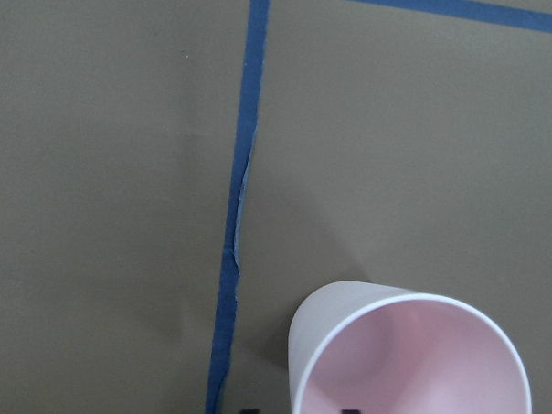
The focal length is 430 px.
Query: For this image, determine the depth of the spot at 196,211. [cm] Reply in plain English.
Result: About 20.8 cm.
Query: Please tell me the depth of the spot at 334,171 as seen from the camera. [cm] Reply in plain English.
Result: 21.5 cm, roughly.
Query: What distance is the spot at 260,150 from the camera at, in cm? Reply in plain English.
Result: It's about 21.1 cm away.
Query: Between the spot at 52,131 and the spot at 258,90, how far is it, in cm? Reply in plain English.
Result: Close to 10.0 cm.
Query: How far from the camera would you say the spot at 4,215 is, in cm? Reply in plain English.
Result: 19.9 cm or so.
Query: How far away does the spot at 258,90 sit from the point where this was shot, in cm? Reply in plain English.
Result: Around 21.1 cm.
Query: how far between the spot at 4,215 and the spot at 334,171
[cm] Reply in plain English.
Result: roughly 16.0 cm
